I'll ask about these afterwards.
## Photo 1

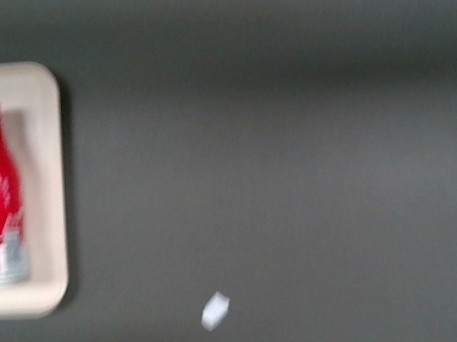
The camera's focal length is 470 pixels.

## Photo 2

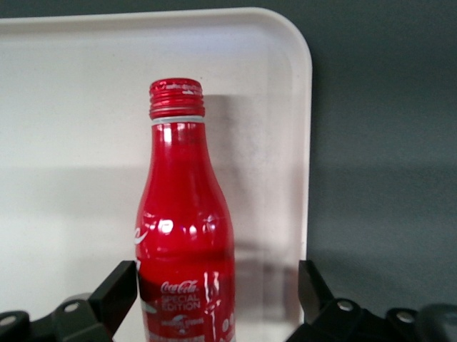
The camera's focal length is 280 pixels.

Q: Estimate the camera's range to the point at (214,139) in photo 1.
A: Maybe 20.5 inches.
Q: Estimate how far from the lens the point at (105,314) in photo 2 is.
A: I'd say 4.2 inches.
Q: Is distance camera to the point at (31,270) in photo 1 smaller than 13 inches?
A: No
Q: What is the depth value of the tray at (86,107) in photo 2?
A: 7.3 inches.
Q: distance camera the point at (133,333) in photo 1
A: 20.1 inches from the camera.
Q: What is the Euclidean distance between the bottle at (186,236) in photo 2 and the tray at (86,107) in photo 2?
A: About 4.8 inches, straight-line.
